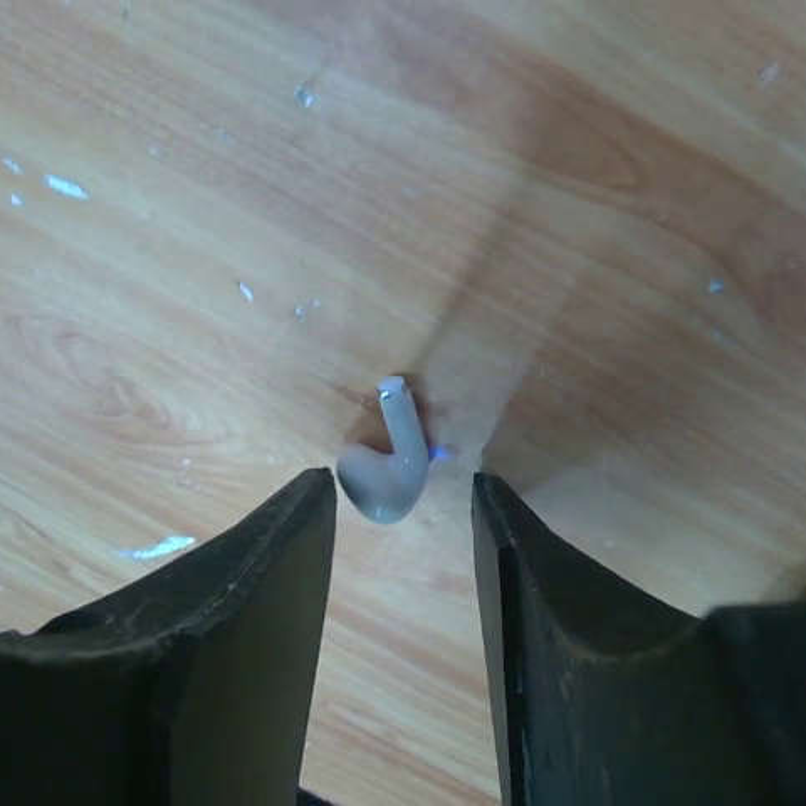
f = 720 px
Q: What's the depth of the white earbud in this frame?
A) 10.0 centimetres B) 15.4 centimetres
A: B
Q: Which side of the fingers is the white earbud on, and how far over?
A: 0.6 centimetres to the left
